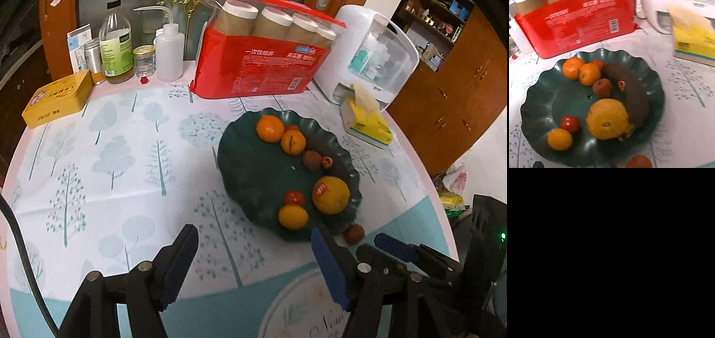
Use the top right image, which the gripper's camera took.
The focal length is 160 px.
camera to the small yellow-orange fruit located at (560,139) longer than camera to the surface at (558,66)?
no
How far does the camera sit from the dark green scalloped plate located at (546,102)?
26.6 centimeters
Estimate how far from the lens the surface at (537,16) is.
29.2 centimeters
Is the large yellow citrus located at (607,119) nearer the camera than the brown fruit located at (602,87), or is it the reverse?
the large yellow citrus
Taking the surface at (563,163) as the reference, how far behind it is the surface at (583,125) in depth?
6.4 centimeters
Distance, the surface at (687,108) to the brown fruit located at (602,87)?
14.3 centimeters
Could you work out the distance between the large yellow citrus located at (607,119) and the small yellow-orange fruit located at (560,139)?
6.6 centimeters
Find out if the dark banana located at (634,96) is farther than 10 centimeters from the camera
yes
